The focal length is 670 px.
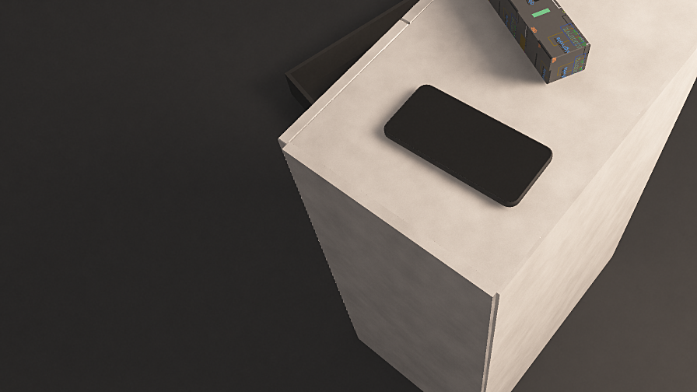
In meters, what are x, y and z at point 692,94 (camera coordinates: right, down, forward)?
(0.730, -0.215, 1.427)

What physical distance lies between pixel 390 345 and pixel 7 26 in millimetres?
1436

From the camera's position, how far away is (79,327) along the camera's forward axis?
53.39 inches

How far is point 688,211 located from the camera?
129.8cm

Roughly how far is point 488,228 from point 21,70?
1.525 metres

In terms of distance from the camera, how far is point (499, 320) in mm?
672

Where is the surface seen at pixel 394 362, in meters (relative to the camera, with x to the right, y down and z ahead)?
(0.081, 0.291, 1.181)

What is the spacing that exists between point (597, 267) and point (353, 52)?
75.7 centimetres

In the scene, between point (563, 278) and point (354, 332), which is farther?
point (354, 332)

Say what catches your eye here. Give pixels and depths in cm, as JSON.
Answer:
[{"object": "phone", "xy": [469, 145], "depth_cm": 67.4}]

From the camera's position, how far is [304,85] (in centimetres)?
157.1

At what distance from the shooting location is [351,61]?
160.2cm

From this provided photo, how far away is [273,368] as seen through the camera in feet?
4.128

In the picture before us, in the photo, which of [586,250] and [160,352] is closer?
[586,250]

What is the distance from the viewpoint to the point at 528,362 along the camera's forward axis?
113.5 cm

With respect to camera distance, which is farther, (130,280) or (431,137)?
(130,280)

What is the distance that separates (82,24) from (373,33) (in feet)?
2.645

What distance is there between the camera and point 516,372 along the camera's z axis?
1068 mm
